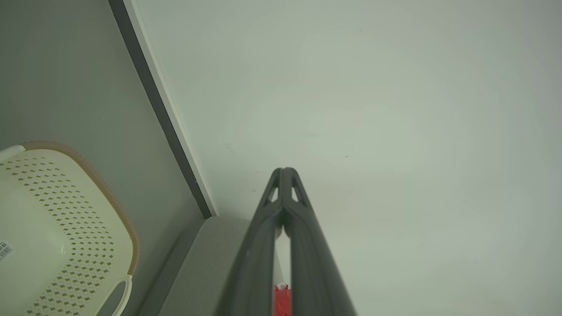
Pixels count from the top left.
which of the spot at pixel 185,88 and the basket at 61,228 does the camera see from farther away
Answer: It would be the spot at pixel 185,88.
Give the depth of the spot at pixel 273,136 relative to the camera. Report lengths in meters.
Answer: 0.661 m.
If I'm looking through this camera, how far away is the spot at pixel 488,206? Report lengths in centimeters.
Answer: Estimated at 69.9 cm.
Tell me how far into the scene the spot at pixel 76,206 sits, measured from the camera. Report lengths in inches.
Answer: I'd estimate 14.2 in.
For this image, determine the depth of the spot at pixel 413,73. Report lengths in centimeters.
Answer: About 52.5 cm.
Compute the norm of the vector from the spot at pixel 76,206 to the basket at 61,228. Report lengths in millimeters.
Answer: roughly 71 mm
